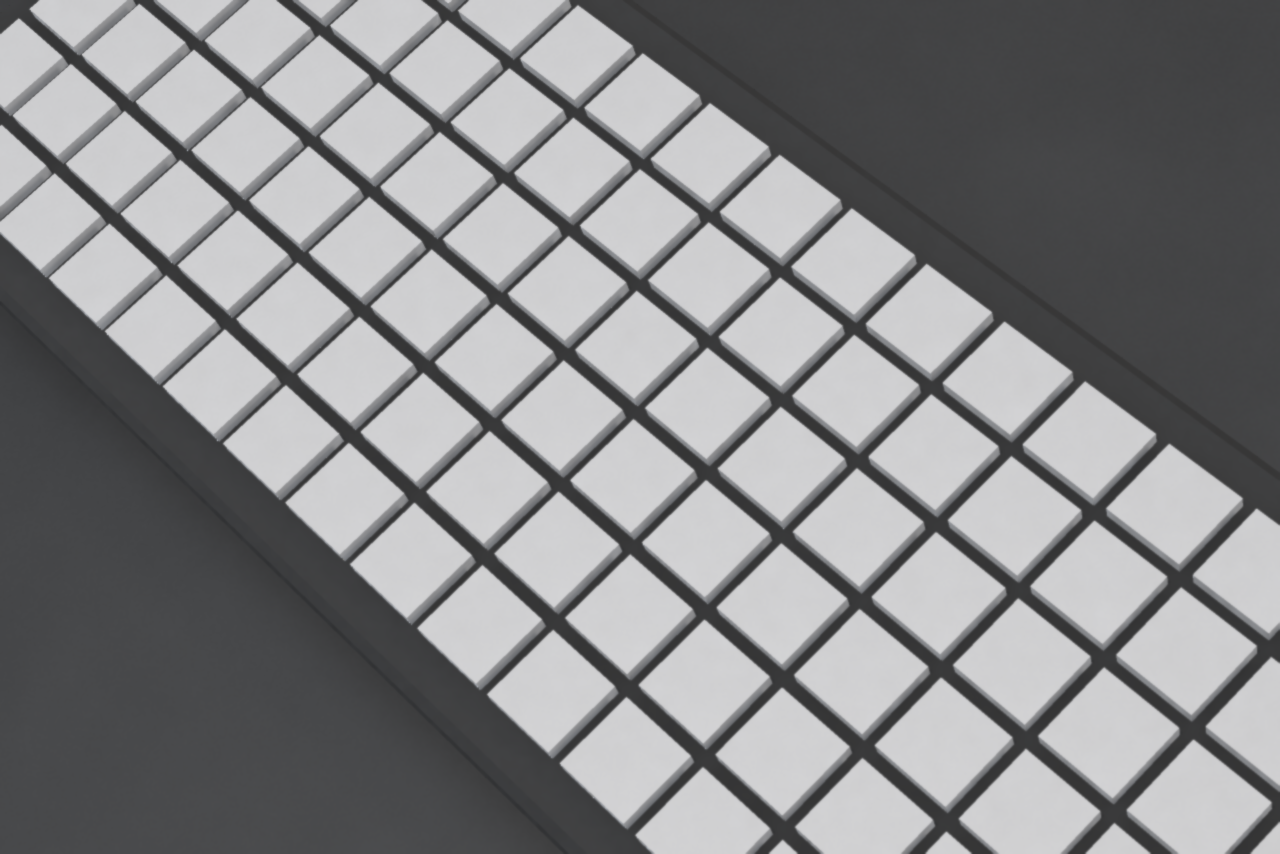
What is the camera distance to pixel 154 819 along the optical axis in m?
0.476

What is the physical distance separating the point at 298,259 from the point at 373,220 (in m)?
0.017

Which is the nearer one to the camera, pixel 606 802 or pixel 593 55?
pixel 606 802

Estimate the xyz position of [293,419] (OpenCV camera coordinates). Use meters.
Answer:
(-0.065, -0.001, 0.489)

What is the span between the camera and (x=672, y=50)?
0.514 m

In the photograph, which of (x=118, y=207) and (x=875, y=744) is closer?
(x=875, y=744)

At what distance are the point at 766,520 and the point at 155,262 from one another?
0.139 metres

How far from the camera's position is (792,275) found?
48.4 cm

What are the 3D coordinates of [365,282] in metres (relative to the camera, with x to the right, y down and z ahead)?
(-0.052, -0.028, 0.500)

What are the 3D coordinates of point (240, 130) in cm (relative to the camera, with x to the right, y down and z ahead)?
(-8.0, -5.9, 52.4)

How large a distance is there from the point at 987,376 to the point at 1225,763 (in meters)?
0.081

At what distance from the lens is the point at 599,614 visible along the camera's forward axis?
0.457m

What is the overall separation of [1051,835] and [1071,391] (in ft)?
0.270

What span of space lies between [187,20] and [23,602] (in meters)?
0.125

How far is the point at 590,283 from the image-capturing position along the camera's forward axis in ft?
1.605

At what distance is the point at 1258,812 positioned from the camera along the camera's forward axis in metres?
0.416

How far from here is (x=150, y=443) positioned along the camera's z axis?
1.638 ft

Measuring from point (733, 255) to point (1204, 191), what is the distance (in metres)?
0.089

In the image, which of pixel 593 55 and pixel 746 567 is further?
pixel 593 55

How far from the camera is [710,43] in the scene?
530mm

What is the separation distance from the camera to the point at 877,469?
1.515ft
